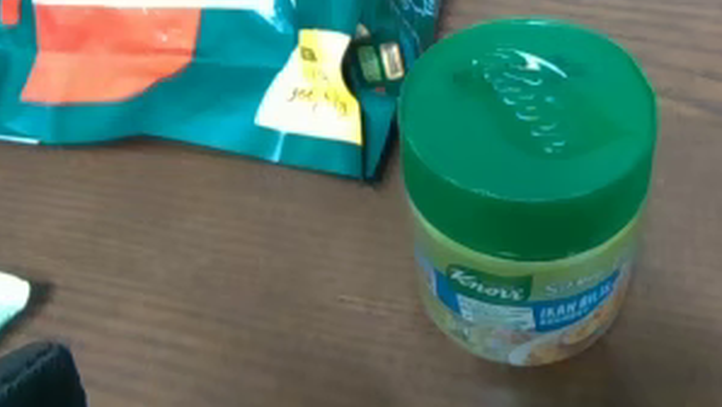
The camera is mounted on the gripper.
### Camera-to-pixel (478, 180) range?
18 centimeters

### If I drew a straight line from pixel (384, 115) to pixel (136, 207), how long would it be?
10 centimeters

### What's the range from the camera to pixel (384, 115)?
28 centimeters

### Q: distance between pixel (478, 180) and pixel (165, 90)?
16 centimeters

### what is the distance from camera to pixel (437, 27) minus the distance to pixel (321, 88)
6 centimeters

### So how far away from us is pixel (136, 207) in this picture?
30 centimeters

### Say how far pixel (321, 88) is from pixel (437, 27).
9 centimeters

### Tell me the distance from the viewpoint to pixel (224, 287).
27 centimeters

